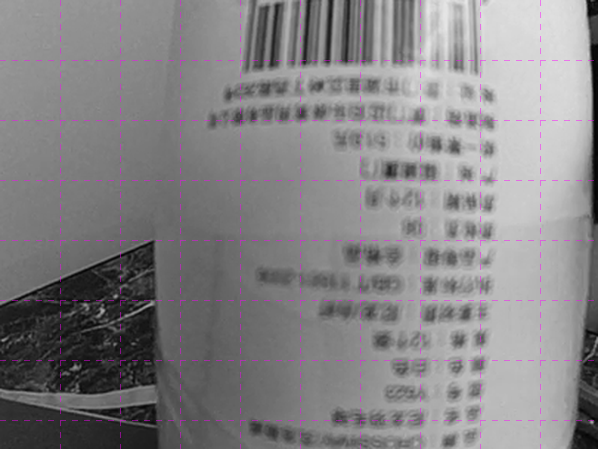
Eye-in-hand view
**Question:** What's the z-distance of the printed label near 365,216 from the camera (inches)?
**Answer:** 1.6 inches

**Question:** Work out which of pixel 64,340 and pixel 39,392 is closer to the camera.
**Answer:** Pixel 39,392

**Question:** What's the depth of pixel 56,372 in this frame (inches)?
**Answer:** 19.2 inches

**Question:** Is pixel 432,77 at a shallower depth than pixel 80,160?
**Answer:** Yep

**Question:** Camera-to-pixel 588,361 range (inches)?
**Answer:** 21.4 inches

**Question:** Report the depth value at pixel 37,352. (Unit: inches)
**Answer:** 20.2 inches

